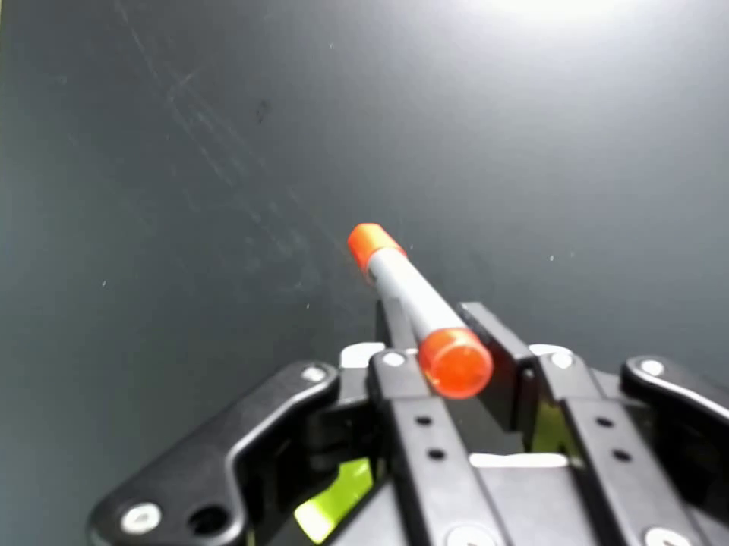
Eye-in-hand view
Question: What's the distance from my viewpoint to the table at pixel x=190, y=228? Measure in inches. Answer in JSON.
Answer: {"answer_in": 17.8}

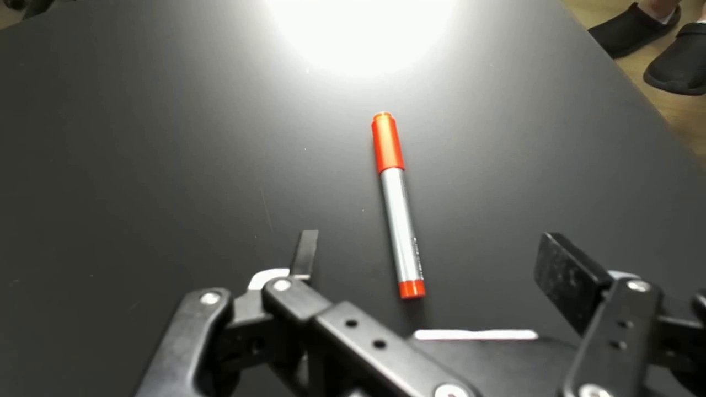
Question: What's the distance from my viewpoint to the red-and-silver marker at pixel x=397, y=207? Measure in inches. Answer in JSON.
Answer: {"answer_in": 11.1}

